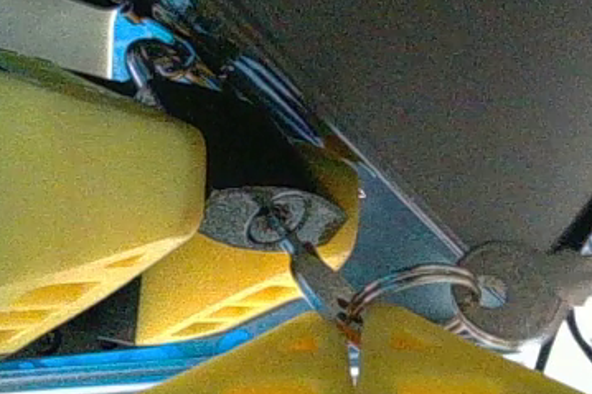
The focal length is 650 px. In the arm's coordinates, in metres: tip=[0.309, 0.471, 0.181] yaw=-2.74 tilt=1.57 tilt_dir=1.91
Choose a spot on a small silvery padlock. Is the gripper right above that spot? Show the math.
Small silvery padlock: pixel (259, 216)
Where the gripper would land: (356, 342)
Error right in the image ≈ -0.013 m
Error up in the image ≈ -0.015 m (as if seen from straight overhead; perspective puts the point's pixel above the landing spot)
Image right, in the arm's axes = (cos(yaw), sin(yaw)) = (cos(-2.74), sin(-2.74)) = (-0.920, -0.391)
Image up, in the arm's axes = (-sin(yaw), cos(yaw)) = (0.391, -0.920)
Move = error right × image right + error up × image up = -0.013 × (-0.920, -0.391) + (-0.015) × (0.391, -0.920) = (0.006, 0.019) m
New position = tip + move = (0.309, 0.471) + (0.006, 0.019) = (0.315, 0.490) m
Distance to move = √(0.006² + 0.019²) = 0.01992 m
Lined up (within 0.02 m)? 0.01992 < 0.02, so yes
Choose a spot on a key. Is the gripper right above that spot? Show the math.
Key: pixel (322, 281)
Where the gripper would land: (356, 342)
Error right in the image ≈ -0.007 m
Error up in the image ≈ -0.006 m (as if seen from straight overhead; perspective puts the point's pixel above the landing spot)
Image right, in the arm's axes = (cos(yaw), sin(yaw)) = (cos(-2.74), sin(-2.74)) = (-0.920, -0.391)
Image up, in the arm's axes = (-sin(yaw), cos(yaw)) = (0.391, -0.920)
Move = error right × image right + error up × image up = -0.007 × (-0.920, -0.391) + (-0.006) × (0.391, -0.920) = (0.004, 0.008) m
New position = tip + move = (0.309, 0.471) + (0.004, 0.008) = (0.313, 0.479) m
Distance to move = √(0.004² + 0.008²) = 0.009 m
Lined up (within 0.02 m)? 0.009 < 0.02, so yes
